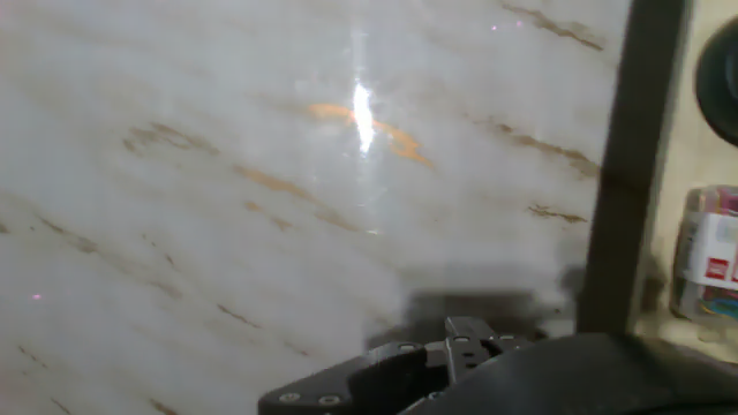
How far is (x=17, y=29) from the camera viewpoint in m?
0.26
